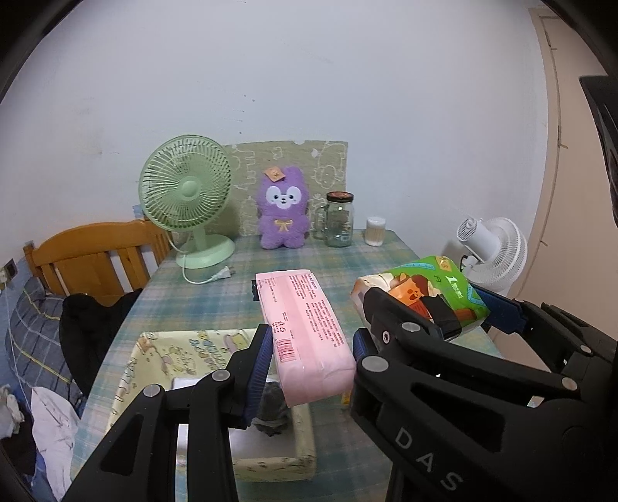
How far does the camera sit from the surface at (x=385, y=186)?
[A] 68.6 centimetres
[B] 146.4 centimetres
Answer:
A
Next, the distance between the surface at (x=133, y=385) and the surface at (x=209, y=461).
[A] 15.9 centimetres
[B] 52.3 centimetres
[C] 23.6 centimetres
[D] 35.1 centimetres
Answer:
C
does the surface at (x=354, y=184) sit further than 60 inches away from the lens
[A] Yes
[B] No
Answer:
B
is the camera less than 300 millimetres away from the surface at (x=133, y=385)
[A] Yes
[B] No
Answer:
A
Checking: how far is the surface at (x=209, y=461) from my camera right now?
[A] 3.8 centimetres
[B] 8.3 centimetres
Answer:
A
